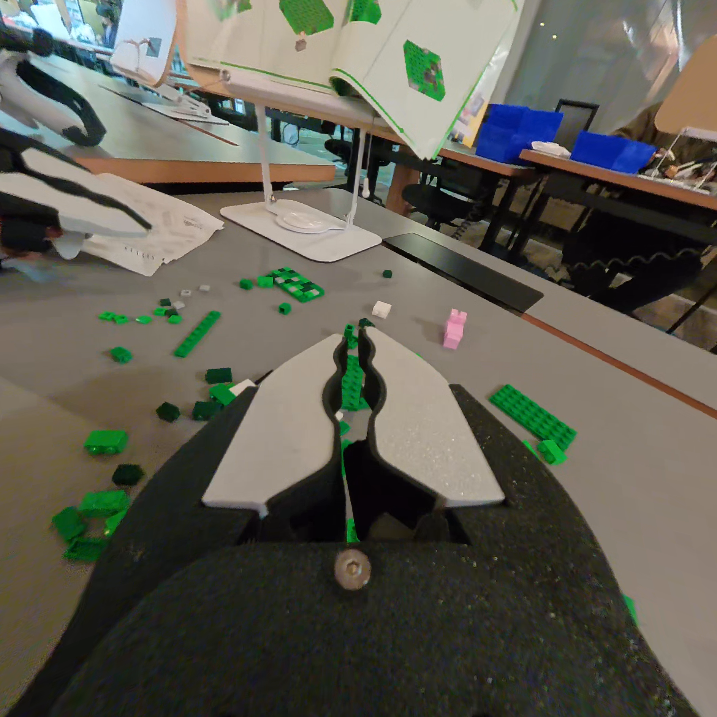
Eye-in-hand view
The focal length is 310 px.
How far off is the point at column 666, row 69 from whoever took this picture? 2433 millimetres.
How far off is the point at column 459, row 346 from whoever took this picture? 318 millimetres.
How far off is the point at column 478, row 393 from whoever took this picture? 269 millimetres.
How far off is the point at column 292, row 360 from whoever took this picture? 106 millimetres.
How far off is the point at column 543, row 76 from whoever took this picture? 2871 millimetres.
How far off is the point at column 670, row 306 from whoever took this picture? 2558 millimetres.
